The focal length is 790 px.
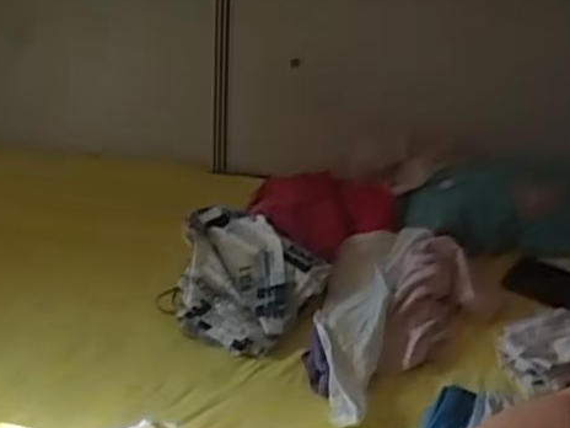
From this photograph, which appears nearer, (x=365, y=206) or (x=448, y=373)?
(x=448, y=373)

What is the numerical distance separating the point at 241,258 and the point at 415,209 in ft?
1.130

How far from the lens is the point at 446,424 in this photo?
1.086m

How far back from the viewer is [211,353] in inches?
53.17

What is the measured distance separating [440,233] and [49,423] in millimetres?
742

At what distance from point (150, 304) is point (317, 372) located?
0.398 metres

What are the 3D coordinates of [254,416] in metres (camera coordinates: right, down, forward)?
(-0.046, 0.311, 1.228)

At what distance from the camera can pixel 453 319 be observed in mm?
1314

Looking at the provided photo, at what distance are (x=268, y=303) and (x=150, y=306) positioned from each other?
24.4cm

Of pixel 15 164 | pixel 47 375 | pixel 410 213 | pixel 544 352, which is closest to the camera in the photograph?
pixel 544 352

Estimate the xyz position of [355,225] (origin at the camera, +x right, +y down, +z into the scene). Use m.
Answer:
(0.134, 0.022, 1.500)

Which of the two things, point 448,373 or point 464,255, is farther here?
point 464,255

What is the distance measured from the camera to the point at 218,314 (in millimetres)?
1373

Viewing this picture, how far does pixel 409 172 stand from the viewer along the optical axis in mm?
1561

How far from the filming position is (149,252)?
5.041ft

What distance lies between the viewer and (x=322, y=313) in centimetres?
133.3

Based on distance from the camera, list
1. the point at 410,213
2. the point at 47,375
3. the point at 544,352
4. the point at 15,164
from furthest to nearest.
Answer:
the point at 15,164 > the point at 410,213 > the point at 47,375 > the point at 544,352

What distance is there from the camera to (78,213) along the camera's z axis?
1764mm

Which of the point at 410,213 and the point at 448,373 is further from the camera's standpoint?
the point at 410,213

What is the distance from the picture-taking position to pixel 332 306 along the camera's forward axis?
1348 millimetres

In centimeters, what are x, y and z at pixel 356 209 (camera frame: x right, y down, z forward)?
(13.8, -0.8, 152.6)

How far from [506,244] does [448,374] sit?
300 mm

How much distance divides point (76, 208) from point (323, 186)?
1.905 feet
